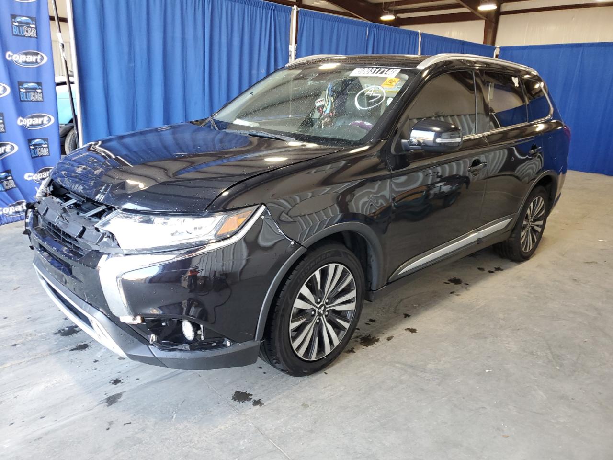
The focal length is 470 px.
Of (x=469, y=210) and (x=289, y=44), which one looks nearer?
(x=469, y=210)

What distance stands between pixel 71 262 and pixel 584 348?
9.60 ft

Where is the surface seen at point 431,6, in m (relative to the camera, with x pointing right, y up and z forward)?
(4.30, 7.68, 16.25)

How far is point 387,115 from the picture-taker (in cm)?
255

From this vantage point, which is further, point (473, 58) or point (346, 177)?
point (473, 58)

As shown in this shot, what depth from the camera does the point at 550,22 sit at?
43.7ft

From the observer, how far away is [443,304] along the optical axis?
3.40m

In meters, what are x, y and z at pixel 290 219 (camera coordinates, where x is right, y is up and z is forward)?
(-0.07, 0.05, 2.05)

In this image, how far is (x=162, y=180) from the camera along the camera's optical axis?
6.56 ft

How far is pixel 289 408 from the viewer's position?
2.23m

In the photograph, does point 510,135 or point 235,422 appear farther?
point 510,135

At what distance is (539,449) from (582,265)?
9.11ft

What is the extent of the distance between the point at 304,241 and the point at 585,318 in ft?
7.77

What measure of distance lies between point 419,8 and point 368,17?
1805 mm

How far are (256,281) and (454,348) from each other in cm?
148

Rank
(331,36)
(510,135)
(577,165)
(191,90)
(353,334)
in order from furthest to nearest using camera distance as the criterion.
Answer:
(577,165) → (331,36) → (191,90) → (510,135) → (353,334)

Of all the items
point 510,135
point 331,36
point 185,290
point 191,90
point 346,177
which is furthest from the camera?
point 331,36

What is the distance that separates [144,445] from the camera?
1.96 m

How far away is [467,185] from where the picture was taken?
9.96ft

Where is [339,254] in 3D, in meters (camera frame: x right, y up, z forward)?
(0.16, -0.12, 2.33)

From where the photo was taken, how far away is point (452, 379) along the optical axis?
8.30 feet

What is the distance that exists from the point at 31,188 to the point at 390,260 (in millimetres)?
3898

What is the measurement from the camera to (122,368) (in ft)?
8.12
